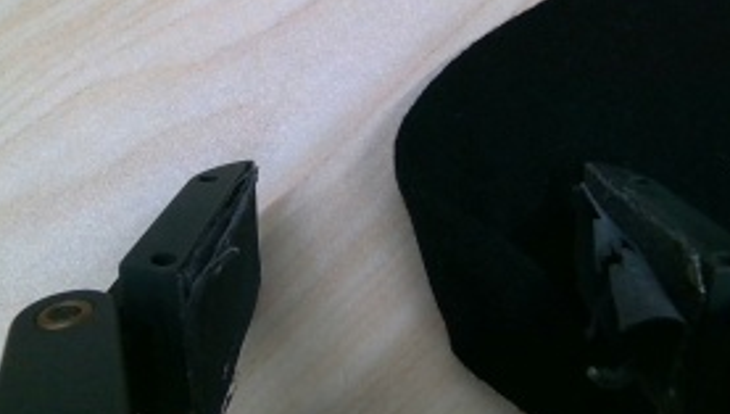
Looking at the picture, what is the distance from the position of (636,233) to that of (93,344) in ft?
0.227

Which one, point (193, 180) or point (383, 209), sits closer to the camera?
point (193, 180)

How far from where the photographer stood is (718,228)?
72 mm

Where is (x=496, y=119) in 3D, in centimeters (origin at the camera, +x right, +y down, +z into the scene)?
(2.5, -1.6, 10.6)

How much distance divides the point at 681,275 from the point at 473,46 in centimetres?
6.5

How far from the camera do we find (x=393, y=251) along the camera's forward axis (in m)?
0.109

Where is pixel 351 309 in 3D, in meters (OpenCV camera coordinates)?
(-0.002, 0.019, 0.107)

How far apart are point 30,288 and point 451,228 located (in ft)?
0.259

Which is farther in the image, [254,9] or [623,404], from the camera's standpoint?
[254,9]

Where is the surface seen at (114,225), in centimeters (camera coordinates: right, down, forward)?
(-4.8, 0.3, 11.0)

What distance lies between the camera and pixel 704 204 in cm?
10.2

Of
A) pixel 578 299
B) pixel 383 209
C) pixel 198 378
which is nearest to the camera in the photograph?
pixel 198 378

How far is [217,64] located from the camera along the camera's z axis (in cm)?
11.7

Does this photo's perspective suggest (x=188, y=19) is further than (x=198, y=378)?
Yes

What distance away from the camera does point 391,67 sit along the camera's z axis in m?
0.117

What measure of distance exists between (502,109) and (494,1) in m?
0.026

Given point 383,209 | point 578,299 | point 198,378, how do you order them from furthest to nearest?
1. point 383,209
2. point 578,299
3. point 198,378

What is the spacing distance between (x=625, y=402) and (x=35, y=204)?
4.34 inches

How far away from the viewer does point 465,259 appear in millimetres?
97

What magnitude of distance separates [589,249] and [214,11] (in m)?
0.088

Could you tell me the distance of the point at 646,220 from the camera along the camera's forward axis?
0.251 feet

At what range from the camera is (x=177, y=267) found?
0.066 m

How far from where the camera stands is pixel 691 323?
6.7 centimetres
